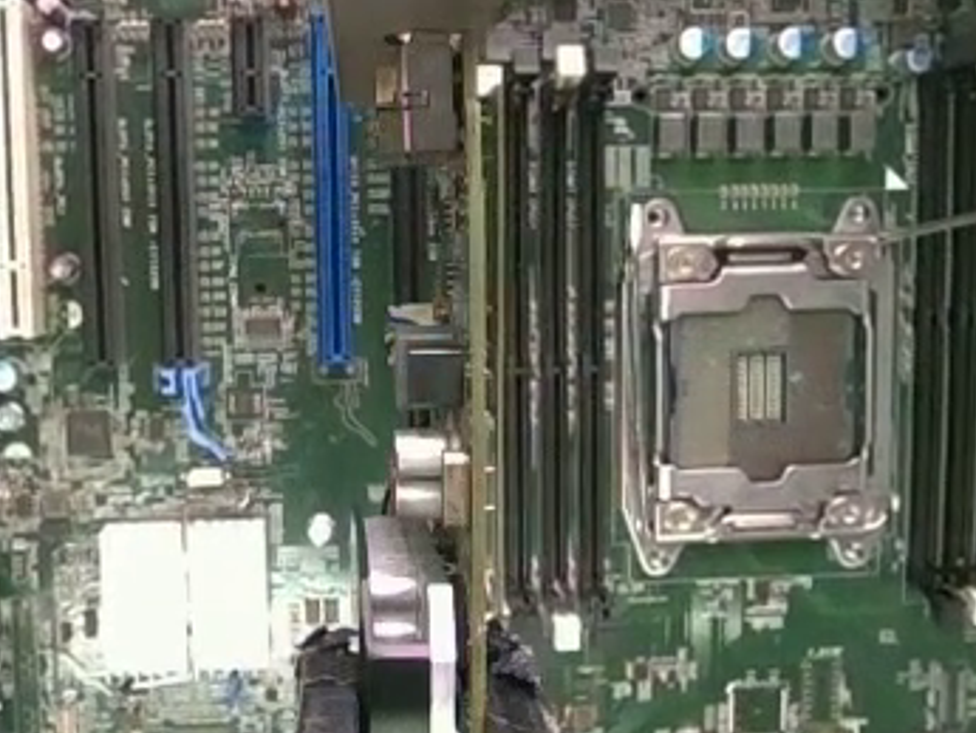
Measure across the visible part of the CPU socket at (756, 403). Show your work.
Physical size: about 8.3 cm
Edge pixels: (756, 236), (756, 539)
Size in pixels = 539 - 236 = 303 px
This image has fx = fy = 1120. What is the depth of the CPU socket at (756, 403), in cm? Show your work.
Depth = focal length * physical size / size in pixels = 1120 * 8.3 / 303 = 30.7 cm
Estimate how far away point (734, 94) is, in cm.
29.8
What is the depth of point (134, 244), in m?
0.295
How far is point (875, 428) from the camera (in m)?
0.307
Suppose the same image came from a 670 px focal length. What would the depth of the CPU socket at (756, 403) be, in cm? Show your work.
Depth = focal length * physical size / size in pixels = 670 * 8.3 / 303 = 18.4 cm
